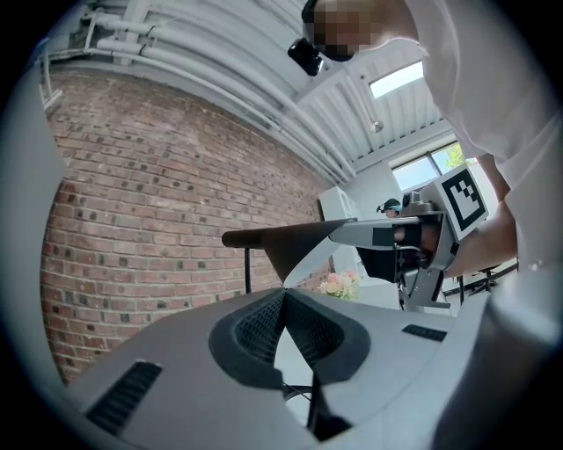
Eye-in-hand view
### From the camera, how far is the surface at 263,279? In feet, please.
2.7 ft

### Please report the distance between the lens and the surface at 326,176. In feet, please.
7.6 ft

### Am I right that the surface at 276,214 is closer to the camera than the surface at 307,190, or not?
Yes

